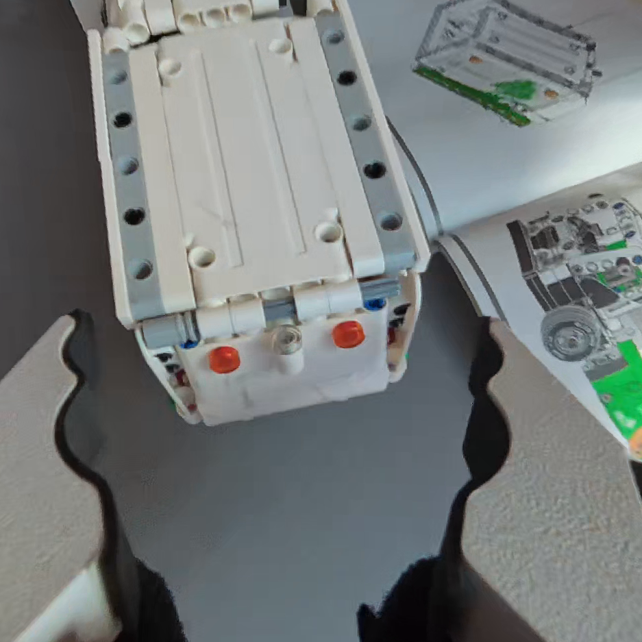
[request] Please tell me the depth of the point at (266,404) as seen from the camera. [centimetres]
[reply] 16.1
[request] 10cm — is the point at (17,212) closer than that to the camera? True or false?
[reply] False.
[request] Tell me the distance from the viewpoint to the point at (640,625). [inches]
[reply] 2.5
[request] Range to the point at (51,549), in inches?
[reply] 2.7
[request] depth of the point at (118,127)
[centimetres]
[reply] 15.9
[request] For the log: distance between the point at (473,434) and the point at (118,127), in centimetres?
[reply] 12.7
